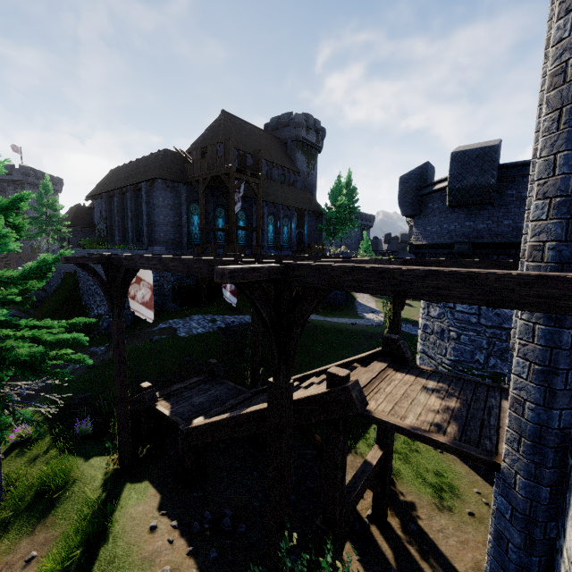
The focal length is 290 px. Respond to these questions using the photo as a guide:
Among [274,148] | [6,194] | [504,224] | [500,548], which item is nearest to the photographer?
[500,548]

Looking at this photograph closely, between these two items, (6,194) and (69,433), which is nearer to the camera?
(69,433)

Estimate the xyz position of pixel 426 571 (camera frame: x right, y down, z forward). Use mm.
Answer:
(3490, 7079, 7090)

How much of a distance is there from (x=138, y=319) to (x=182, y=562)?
18.2 metres

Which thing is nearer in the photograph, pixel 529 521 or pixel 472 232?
pixel 529 521

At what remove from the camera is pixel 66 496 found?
7.78m

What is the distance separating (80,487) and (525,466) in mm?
10372

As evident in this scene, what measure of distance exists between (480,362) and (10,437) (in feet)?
57.1

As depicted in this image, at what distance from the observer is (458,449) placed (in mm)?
4246

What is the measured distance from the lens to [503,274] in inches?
102

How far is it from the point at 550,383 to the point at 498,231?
8105 millimetres

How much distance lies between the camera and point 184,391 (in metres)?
11.3

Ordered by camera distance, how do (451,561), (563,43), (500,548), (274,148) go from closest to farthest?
1. (563,43)
2. (500,548)
3. (451,561)
4. (274,148)

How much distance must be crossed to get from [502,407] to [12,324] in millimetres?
11901

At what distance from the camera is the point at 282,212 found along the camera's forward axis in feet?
123

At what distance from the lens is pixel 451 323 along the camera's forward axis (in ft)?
37.9

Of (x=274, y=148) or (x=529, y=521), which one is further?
(x=274, y=148)

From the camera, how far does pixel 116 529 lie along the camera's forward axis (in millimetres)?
6762

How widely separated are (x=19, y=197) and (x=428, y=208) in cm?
1409

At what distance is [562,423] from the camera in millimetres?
3389

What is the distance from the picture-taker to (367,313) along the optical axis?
3750cm

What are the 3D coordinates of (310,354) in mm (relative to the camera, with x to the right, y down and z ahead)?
(1752, 4875, 20391)

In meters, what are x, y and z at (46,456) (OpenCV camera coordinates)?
(-8.09, 5.76, 9.68)
